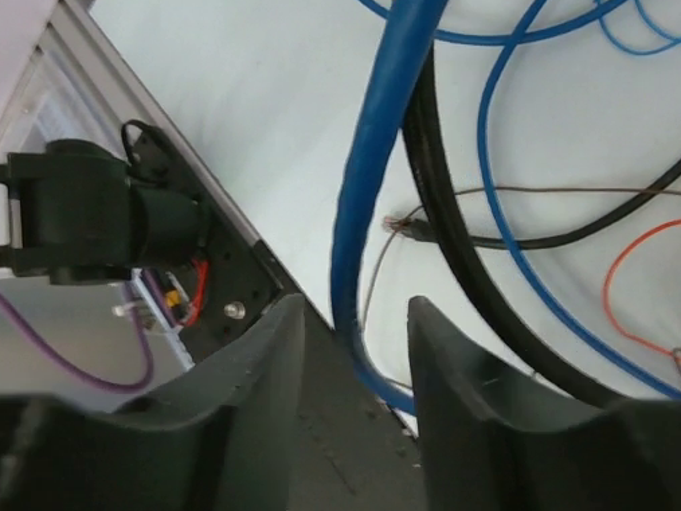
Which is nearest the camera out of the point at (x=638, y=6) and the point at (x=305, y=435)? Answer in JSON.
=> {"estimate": "point at (x=638, y=6)"}
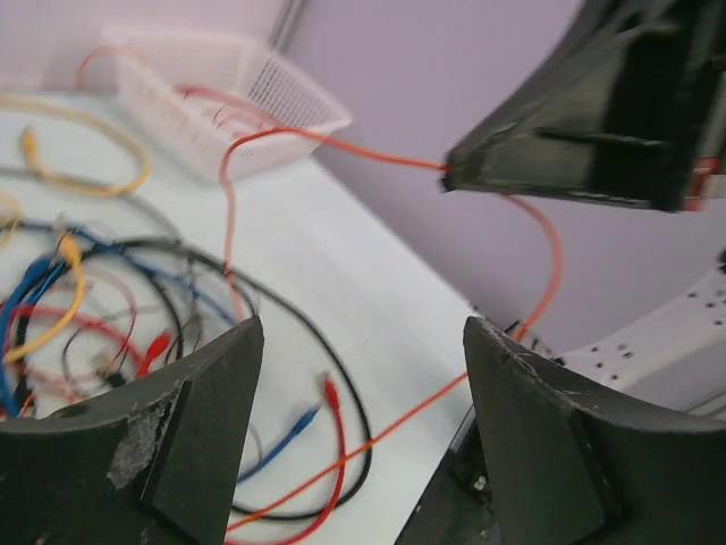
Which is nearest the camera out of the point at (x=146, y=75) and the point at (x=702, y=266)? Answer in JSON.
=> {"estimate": "point at (x=146, y=75)"}
